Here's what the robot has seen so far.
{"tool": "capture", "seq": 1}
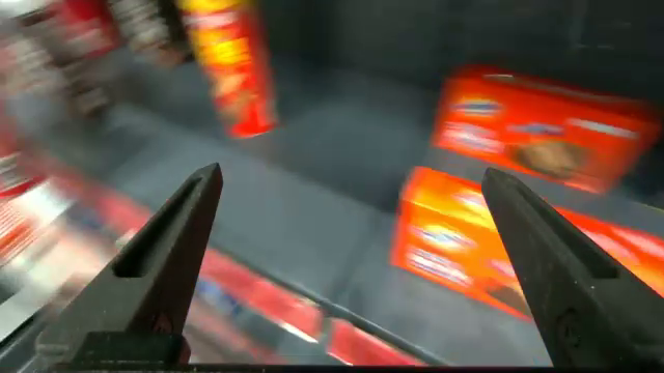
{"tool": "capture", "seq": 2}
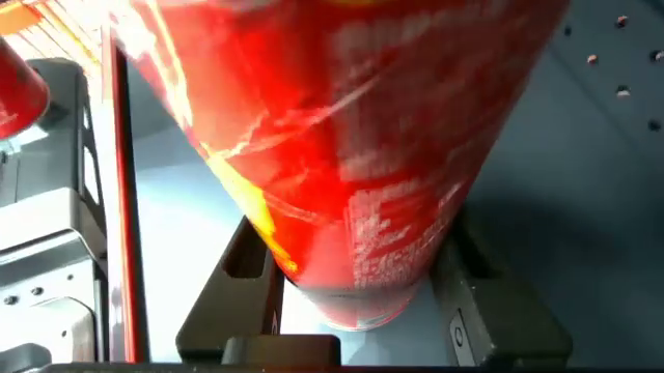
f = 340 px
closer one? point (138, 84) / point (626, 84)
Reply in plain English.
Point (626, 84) is nearer.
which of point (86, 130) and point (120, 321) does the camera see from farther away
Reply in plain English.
Point (86, 130).
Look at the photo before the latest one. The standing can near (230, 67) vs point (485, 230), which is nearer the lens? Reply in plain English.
Pretty sure it's point (485, 230).
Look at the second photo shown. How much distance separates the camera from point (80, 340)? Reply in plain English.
0.321 meters, roughly.
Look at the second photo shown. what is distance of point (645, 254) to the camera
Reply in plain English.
About 0.182 meters.
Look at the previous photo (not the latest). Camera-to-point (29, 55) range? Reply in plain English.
Looks like 0.435 meters.
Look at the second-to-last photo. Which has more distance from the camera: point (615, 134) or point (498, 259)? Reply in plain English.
Farther: point (615, 134)
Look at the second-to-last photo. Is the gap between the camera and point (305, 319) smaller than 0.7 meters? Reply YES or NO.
YES.
